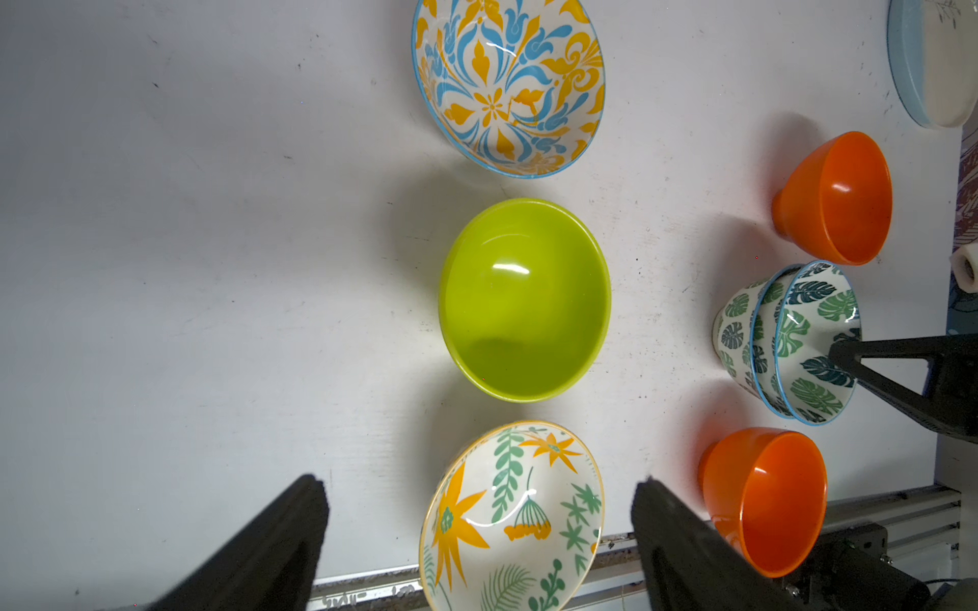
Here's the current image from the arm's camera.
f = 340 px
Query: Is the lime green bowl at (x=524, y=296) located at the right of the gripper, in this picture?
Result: yes
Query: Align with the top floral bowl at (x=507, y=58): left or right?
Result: right
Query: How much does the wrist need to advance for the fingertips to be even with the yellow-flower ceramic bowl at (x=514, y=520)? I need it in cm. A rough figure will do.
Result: about 10 cm
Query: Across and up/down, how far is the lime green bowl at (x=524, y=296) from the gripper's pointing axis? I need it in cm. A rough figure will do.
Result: right by 3 cm / down by 2 cm
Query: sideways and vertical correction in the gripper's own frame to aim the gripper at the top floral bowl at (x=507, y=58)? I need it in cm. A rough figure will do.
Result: right by 2 cm / up by 12 cm
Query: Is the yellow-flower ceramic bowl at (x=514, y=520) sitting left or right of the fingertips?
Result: right
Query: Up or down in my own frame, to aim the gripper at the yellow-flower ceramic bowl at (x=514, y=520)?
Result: down
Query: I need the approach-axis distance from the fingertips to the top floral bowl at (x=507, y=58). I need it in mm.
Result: about 226 mm
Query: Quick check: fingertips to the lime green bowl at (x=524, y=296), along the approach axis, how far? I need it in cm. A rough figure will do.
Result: about 16 cm
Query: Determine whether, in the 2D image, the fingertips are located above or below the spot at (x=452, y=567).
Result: above
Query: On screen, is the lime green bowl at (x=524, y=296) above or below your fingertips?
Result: above
